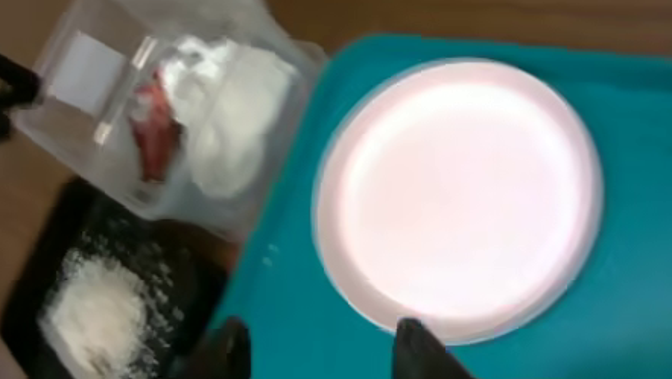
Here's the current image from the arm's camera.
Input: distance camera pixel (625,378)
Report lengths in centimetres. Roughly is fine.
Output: It's 26 centimetres away.
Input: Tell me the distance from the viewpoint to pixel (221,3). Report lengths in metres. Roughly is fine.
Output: The depth is 0.41 metres.
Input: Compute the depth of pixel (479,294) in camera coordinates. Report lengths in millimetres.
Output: It's about 310 millimetres away.
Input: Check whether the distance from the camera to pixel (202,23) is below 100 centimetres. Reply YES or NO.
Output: YES
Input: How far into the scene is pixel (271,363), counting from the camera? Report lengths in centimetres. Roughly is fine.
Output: 37 centimetres or so.
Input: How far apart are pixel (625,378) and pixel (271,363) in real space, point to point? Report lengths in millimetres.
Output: Roughly 230 millimetres.
